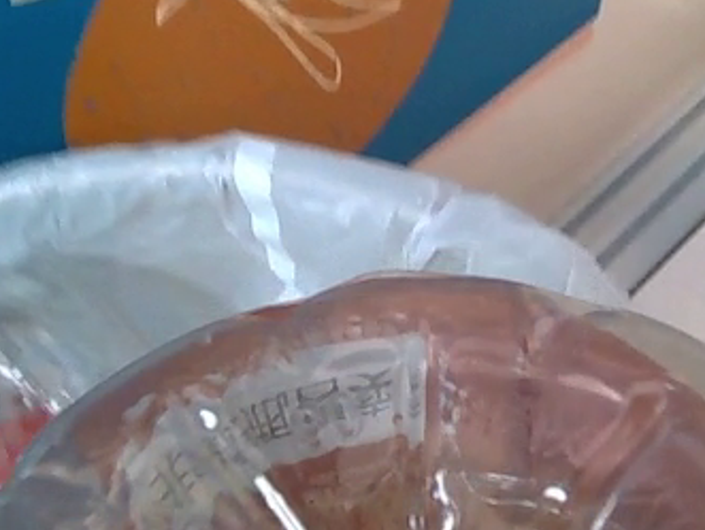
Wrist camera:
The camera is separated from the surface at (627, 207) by 53.2cm.
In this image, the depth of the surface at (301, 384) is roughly 8.8cm.
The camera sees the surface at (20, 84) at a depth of 22.0cm.
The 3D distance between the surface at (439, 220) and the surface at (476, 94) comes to 21.2cm.
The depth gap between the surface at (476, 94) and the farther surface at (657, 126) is 18.4cm.
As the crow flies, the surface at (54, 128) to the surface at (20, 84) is 1.9cm.
